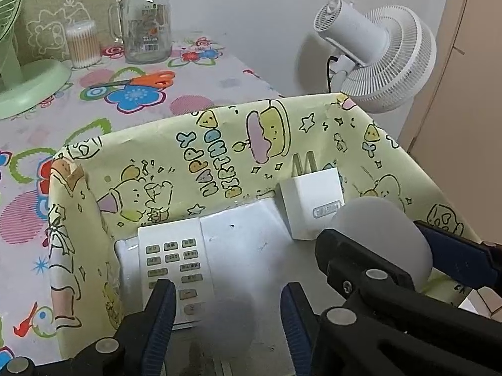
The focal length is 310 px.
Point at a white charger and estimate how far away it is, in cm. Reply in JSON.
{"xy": [312, 197], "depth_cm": 20.7}
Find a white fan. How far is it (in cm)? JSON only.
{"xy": [386, 60], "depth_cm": 54.0}
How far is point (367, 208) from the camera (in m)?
0.129
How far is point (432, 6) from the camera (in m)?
0.687
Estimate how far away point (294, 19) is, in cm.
63.1
